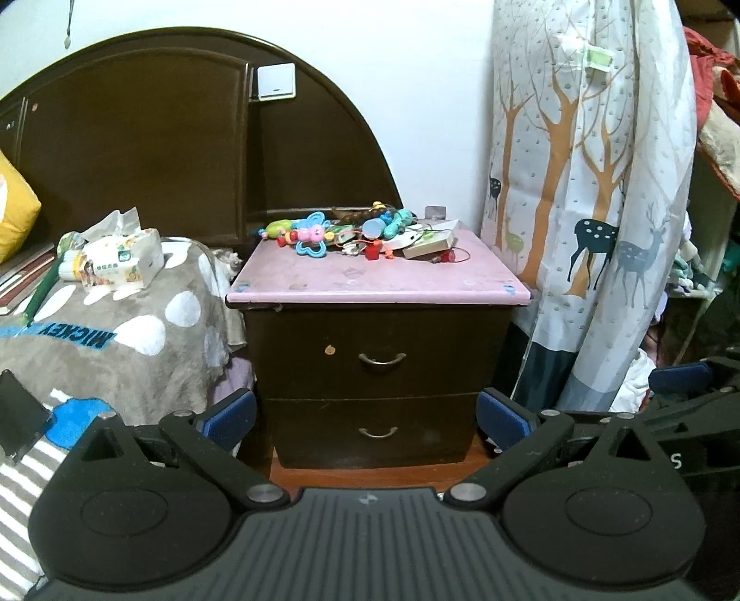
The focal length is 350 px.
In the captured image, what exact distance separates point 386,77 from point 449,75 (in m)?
0.153

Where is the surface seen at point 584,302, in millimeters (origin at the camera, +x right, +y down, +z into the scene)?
(362, -9, 494)

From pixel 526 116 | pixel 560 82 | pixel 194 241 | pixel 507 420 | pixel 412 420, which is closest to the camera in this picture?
pixel 507 420

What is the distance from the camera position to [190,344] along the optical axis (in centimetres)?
46.1

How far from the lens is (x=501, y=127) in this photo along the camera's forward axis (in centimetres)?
56.3

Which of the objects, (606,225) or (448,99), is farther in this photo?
(448,99)

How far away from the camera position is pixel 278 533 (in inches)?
1.86

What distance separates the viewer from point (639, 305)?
388 millimetres

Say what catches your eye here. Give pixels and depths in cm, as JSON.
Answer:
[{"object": "dark wooden nightstand", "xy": [377, 352], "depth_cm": 56.7}, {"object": "tissue pack", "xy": [123, 261], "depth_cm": 42.8}, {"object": "grey spotted blanket", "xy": [116, 324], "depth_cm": 37.3}, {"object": "deer-print curtain", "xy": [597, 208], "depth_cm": 42.1}]

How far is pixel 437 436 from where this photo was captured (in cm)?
70.8

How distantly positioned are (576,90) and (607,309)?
0.337 m

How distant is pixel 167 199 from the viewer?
611 millimetres

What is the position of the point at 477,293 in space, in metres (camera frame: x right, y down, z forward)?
(0.170, -0.021, 0.513)

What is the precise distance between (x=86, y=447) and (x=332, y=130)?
2.558 feet

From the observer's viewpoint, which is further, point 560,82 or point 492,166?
point 492,166

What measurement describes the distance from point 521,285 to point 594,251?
140 mm

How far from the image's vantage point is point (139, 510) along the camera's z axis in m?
0.045

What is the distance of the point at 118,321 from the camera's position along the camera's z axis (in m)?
0.379
